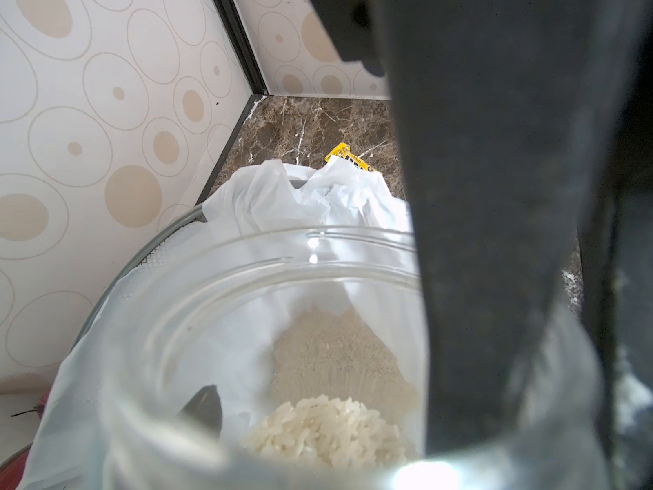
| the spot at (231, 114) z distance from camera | 710 millimetres |
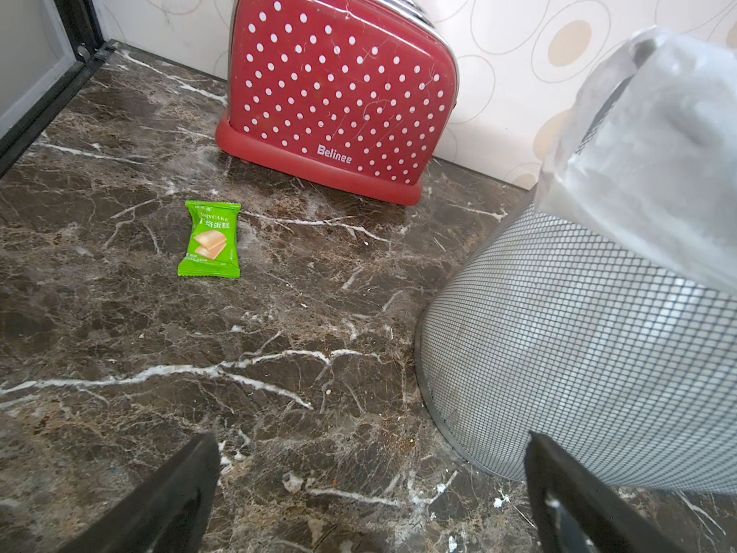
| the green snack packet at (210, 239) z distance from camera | 315 millimetres |
